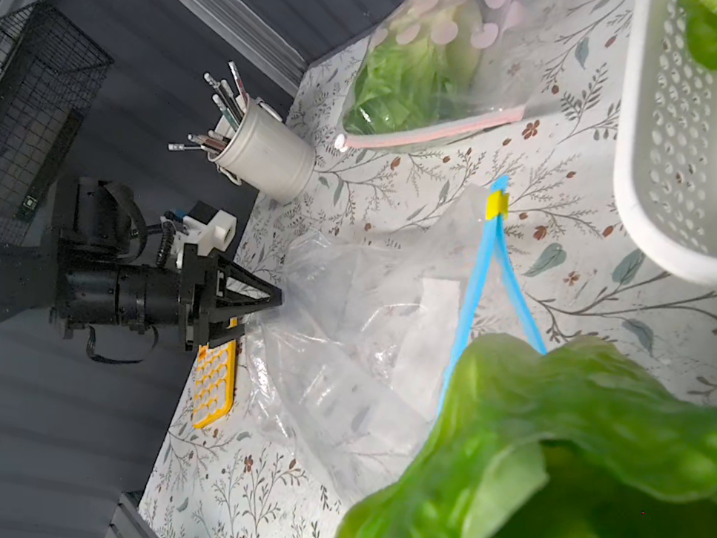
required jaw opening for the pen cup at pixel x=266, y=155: 107 mm
